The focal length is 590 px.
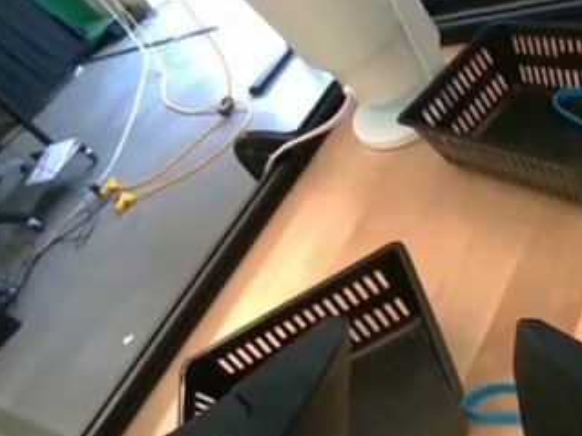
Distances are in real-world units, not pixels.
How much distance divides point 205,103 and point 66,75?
178.8 cm

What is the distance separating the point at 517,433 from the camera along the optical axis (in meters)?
0.270

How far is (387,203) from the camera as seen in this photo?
1.458ft

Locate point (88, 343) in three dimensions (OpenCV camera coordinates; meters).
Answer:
(-0.727, 0.461, 2.255)

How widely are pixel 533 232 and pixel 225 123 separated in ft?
8.580

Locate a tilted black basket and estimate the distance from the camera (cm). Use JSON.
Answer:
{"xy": [400, 398], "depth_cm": 32.1}

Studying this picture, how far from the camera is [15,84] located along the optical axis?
164.44 inches

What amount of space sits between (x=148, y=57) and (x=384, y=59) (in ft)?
13.534

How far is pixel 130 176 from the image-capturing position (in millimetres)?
3101

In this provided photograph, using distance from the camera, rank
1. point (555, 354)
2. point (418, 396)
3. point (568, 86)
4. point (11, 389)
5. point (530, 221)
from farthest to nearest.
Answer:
1. point (11, 389)
2. point (568, 86)
3. point (530, 221)
4. point (418, 396)
5. point (555, 354)

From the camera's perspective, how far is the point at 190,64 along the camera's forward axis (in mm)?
3729

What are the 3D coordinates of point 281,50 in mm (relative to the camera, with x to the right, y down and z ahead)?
(-36, -857, 3094)

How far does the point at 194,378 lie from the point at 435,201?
0.201 meters

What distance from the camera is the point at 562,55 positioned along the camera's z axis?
38.6cm

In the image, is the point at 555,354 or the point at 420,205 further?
the point at 420,205

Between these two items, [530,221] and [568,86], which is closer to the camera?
[530,221]

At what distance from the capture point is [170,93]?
11.792ft

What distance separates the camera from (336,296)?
1.117 ft
